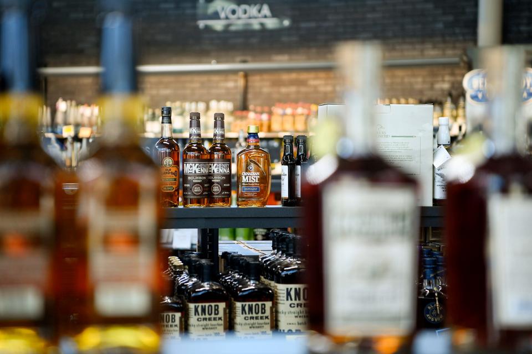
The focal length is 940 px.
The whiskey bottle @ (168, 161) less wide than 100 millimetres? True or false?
True.
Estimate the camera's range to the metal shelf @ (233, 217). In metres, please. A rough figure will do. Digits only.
2.73
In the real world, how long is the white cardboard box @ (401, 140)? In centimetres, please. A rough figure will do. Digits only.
37
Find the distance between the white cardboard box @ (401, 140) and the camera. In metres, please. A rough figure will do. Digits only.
2.67
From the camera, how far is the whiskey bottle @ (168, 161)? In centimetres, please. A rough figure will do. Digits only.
295
